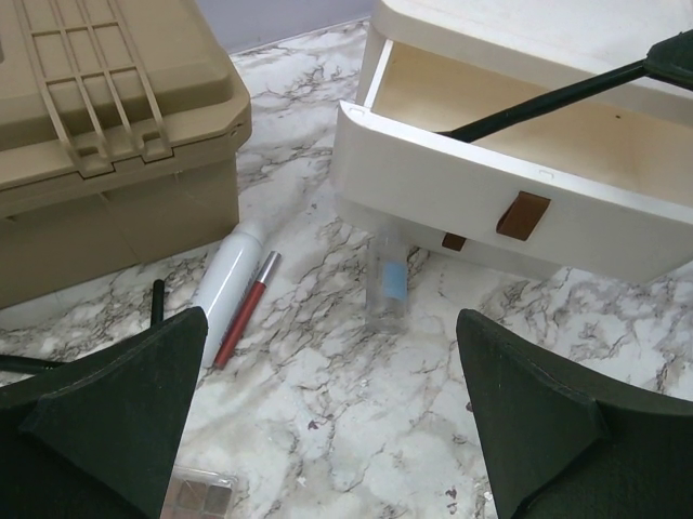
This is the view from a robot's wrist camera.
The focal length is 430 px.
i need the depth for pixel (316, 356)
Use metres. Roughly 0.416 m.
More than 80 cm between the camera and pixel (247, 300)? nope
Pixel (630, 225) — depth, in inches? Close to 10.6 in.
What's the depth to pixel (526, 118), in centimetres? Pixel (526, 118) sits about 26.5 cm away.
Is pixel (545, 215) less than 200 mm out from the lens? nope
